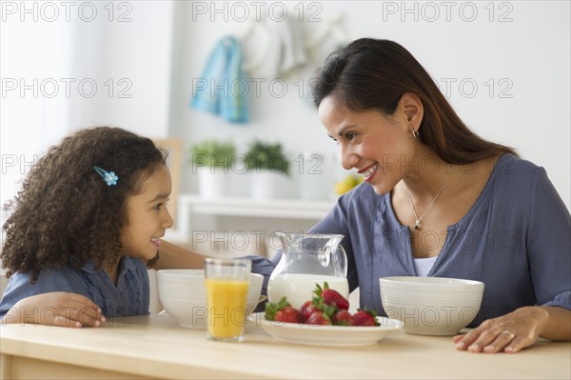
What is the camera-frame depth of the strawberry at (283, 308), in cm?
241.2
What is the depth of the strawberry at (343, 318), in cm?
239.4
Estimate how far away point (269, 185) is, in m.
5.44
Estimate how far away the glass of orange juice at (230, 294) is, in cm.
237.1
